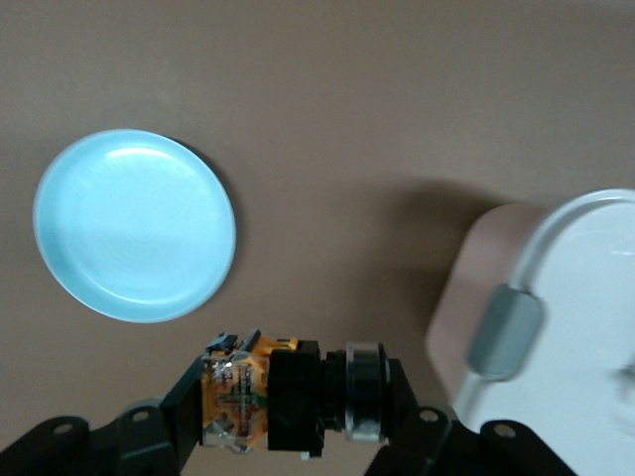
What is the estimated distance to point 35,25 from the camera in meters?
0.340

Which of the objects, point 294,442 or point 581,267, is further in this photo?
point 581,267

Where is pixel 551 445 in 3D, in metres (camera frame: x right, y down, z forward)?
(0.169, 0.149, 0.279)

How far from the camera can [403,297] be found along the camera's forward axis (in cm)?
41.4

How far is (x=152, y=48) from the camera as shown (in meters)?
0.350

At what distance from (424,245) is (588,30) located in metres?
0.260

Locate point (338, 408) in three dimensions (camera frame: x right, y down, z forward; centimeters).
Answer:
(0.6, 5.6, 13.0)

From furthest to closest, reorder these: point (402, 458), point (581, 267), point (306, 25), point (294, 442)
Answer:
point (306, 25)
point (581, 267)
point (294, 442)
point (402, 458)

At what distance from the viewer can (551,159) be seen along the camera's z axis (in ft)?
1.289

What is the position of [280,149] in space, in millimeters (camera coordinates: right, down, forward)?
(-39, -91, 375)

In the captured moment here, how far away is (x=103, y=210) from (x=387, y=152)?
283 millimetres

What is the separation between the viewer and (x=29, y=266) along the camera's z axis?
38.2 centimetres

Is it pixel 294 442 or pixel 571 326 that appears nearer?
pixel 294 442

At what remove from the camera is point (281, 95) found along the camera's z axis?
365 millimetres

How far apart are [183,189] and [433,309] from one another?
28.8 centimetres

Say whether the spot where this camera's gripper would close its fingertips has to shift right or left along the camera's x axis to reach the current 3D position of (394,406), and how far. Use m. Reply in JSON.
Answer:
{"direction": "right", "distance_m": 0.034}

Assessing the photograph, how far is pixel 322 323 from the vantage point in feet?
1.361

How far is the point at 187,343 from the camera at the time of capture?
410mm

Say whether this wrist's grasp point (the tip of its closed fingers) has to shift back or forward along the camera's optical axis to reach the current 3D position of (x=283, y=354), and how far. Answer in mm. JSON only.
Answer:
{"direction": "back", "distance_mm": 31}

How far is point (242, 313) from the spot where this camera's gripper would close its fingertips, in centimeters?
25.4

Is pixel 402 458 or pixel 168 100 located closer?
pixel 402 458

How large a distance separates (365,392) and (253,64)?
0.325m

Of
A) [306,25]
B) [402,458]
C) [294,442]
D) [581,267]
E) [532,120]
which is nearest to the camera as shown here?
[402,458]

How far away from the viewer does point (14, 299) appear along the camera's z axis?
38.8cm

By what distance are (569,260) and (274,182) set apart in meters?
0.257

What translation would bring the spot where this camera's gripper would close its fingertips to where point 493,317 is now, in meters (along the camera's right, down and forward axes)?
(0.127, -0.011, 0.094)

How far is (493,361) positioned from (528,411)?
5.2 cm
